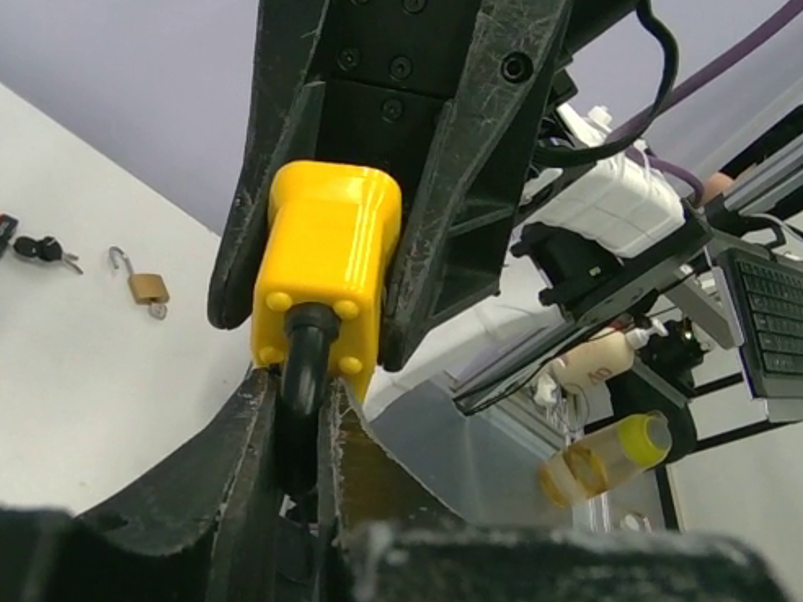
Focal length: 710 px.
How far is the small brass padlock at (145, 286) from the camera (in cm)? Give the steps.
Real span ≈ 7.8 cm
Edge pixels: (109, 257), (166, 303)
Span in pixels = √((166 - 109)² + (303 - 257)²) = 73 px
Depth = focal length · real span / span in pixels = 710 · 7.8 / 73 = 75.9 cm
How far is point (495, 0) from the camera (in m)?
0.172
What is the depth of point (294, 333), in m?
0.133
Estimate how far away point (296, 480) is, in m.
0.127
